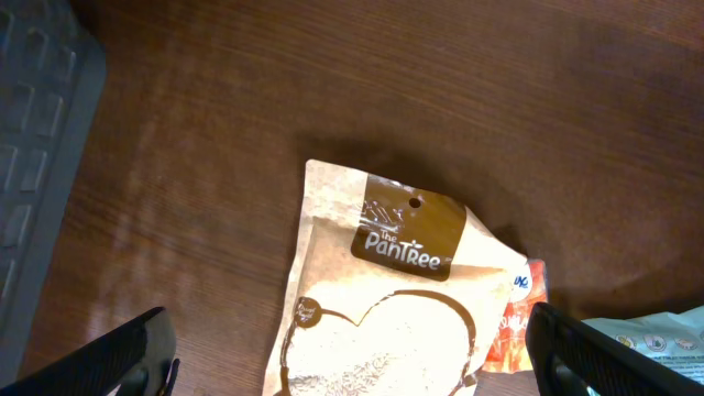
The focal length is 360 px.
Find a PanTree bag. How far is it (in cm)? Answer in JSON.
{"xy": [402, 275], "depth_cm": 24.7}
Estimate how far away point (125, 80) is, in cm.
28.2
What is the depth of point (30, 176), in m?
0.231
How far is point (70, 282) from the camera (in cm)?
27.7
